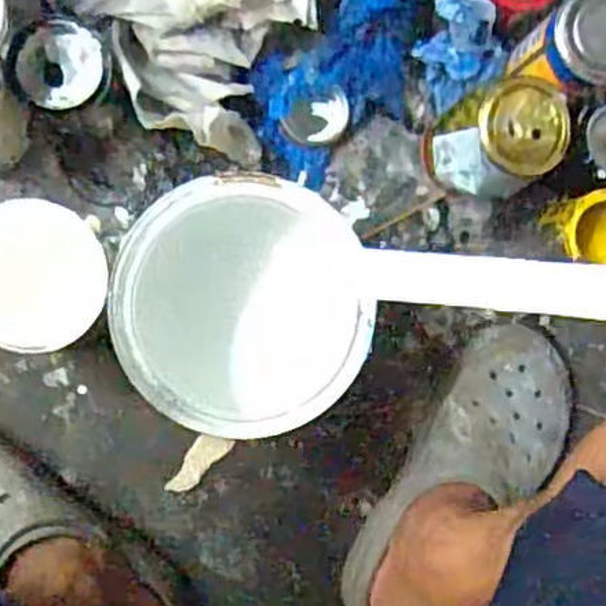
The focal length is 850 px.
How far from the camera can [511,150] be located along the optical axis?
0.633 meters

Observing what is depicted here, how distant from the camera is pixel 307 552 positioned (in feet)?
2.363

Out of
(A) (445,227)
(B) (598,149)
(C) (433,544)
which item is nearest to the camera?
(C) (433,544)

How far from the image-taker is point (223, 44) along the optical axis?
2.235 feet

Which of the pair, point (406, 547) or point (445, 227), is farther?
point (445, 227)

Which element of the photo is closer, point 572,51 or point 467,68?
point 572,51

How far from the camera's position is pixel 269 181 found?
54.2 cm

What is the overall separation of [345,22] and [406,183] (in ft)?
0.490

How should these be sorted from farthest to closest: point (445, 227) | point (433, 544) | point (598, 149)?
point (445, 227) > point (598, 149) > point (433, 544)

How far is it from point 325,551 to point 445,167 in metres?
0.343

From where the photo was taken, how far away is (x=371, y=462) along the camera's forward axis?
74.1 centimetres

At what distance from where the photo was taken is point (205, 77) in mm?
670

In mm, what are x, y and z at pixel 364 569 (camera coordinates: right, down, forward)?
(50, 219, 688)

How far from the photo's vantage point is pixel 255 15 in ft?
2.221

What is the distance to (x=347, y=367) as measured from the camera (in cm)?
54.5

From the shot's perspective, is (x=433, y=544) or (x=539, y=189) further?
(x=539, y=189)

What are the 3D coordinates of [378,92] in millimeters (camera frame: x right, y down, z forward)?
(62, -172, 706)

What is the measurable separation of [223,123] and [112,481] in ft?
1.026

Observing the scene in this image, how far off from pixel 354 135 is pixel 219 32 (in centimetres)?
14.2

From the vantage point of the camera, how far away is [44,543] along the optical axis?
0.635 meters

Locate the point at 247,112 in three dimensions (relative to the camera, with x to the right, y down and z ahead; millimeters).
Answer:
(-47, -162, 733)

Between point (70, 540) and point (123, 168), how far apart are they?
306mm

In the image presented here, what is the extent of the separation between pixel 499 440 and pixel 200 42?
15.72 inches
